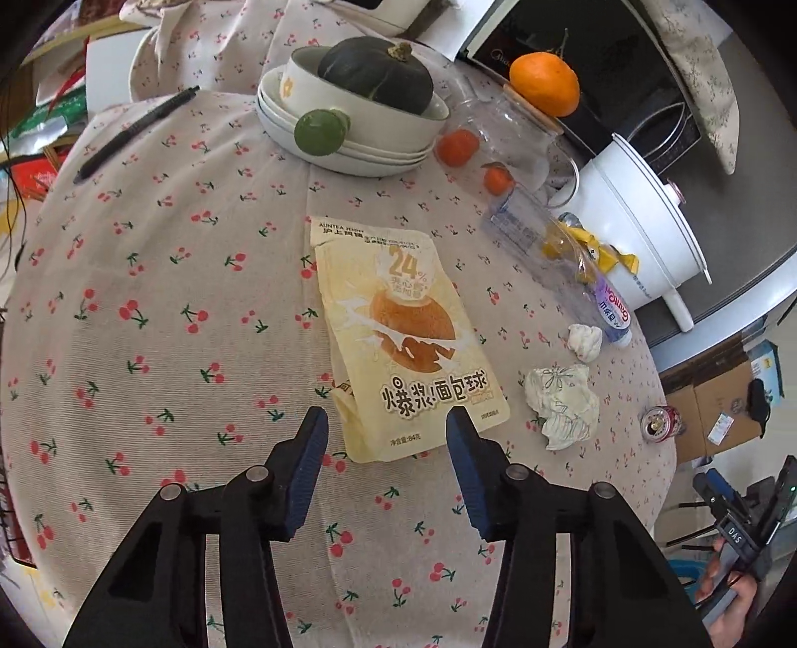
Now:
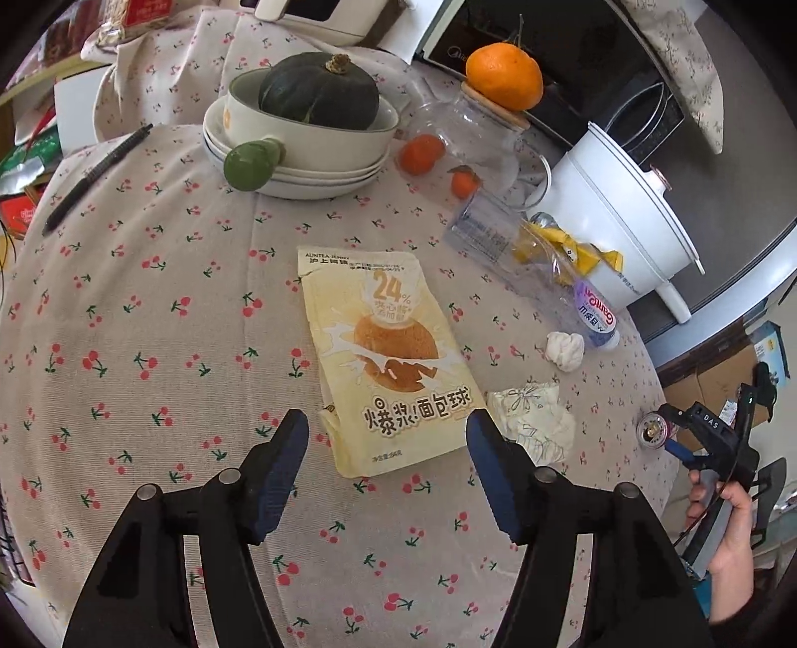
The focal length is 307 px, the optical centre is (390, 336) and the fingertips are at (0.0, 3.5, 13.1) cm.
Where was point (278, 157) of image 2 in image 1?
[346, 128]
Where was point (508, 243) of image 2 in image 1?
[537, 238]
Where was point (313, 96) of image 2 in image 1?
[380, 77]
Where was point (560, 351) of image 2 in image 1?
[581, 341]
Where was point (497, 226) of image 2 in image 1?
[527, 221]
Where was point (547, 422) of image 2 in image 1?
[578, 400]
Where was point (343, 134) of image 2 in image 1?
[404, 116]
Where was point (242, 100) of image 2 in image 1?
[308, 71]
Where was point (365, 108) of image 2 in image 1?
[421, 96]
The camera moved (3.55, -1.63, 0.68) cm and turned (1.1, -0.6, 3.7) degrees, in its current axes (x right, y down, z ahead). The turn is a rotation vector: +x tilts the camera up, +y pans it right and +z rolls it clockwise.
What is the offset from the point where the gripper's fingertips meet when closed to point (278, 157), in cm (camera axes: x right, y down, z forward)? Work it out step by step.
In image 1: (346, 128)
Lens distortion: too large to triangulate
Depth by eye: about 16.4 cm
Right of the camera: about -7.2 cm
Down from the camera: about -11.5 cm
Offset = (right, down, depth) - fingertips = (-7.2, -11.5, 16.4) - (0.0, 3.5, 13.1) = (-7.2, -15.0, 3.3) cm
Between the fingers? no
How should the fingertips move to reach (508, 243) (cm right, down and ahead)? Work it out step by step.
In image 1: (537, 238)
Lens distortion: too large to triangulate
Depth by eye: about 24.7 cm
Right of the camera: about 10.4 cm
Down from the camera: about -8.2 cm
Offset = (right, down, depth) - fingertips = (10.4, -8.2, 24.7) - (0.0, 3.5, 13.1) = (10.4, -11.7, 11.6) cm
Between the fingers? no
